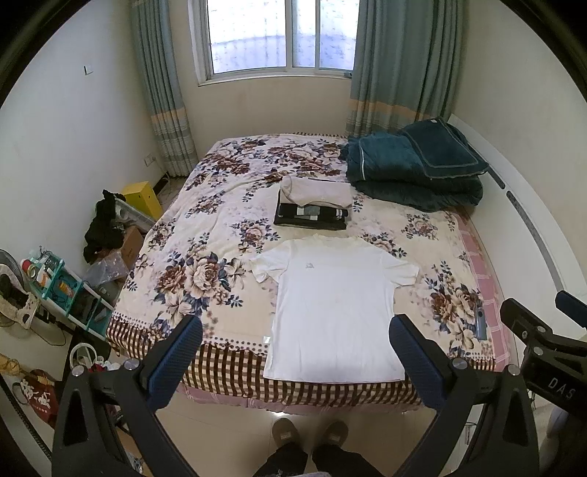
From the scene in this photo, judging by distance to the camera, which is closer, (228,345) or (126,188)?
(228,345)

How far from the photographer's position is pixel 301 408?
65.4cm

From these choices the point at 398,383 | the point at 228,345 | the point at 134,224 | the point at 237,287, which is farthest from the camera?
the point at 134,224

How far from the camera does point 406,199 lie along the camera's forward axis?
3.623 ft

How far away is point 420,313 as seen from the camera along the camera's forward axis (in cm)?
75.8

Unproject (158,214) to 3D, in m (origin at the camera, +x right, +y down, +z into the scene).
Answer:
(-1.244, -0.314, 1.779)

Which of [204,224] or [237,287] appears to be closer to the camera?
[237,287]

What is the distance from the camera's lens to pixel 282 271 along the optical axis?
886mm

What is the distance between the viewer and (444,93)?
1217mm

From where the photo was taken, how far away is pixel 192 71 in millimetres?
1420

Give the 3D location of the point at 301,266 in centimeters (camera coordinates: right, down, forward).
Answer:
(3.0, 7.3, 87.6)

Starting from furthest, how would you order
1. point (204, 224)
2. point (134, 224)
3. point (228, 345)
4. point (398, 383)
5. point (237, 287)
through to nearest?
point (134, 224)
point (204, 224)
point (237, 287)
point (228, 345)
point (398, 383)

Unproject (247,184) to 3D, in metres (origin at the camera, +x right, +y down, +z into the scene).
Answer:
(-0.267, -0.372, 1.255)

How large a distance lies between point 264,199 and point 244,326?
68.2 centimetres

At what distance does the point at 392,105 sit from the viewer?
4.774 ft

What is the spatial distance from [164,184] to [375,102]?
228.8cm

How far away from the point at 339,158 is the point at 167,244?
1185 millimetres

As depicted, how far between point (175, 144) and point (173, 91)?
0.575 m

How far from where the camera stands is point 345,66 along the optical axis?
1431 millimetres

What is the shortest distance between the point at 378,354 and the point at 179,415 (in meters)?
1.026

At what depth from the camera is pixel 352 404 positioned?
593mm

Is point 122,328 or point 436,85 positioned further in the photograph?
point 436,85

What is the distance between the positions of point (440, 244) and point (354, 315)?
0.646 metres
